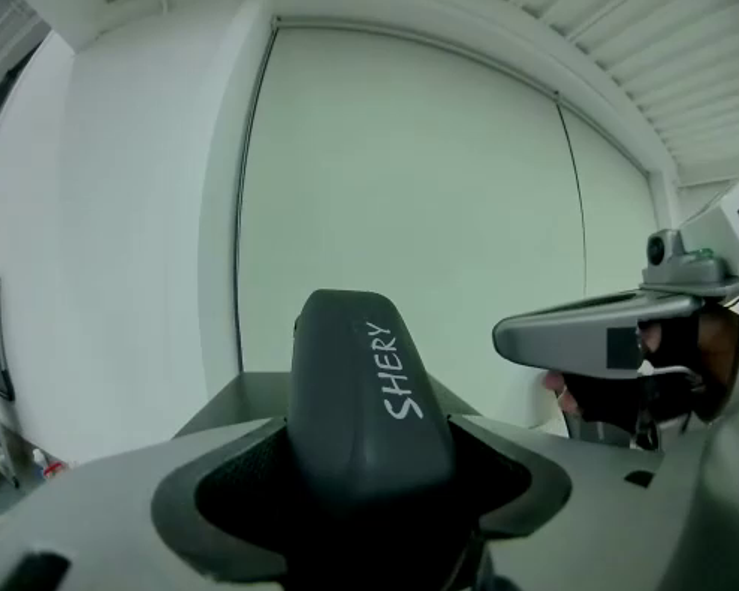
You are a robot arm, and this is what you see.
1. distance from camera to pixel (271, 346)? Round it.
roughly 75 cm
2. distance from camera to pixel (557, 313)? Round it.
roughly 10 cm
3. distance from camera to pixel (365, 247)? Round it.
roughly 80 cm
4. distance from camera to pixel (355, 249)? Round it.
roughly 79 cm
5. distance from camera to pixel (186, 338)? Round it.
roughly 50 cm
6. distance from camera to pixel (184, 222)? Round it.
roughly 49 cm
7. Depth of pixel (172, 235) from the viewer? Round it.
roughly 49 cm
8. What is the Euclidean distance between pixel (184, 222) and pixel (172, 235)? Round it.
roughly 5 cm
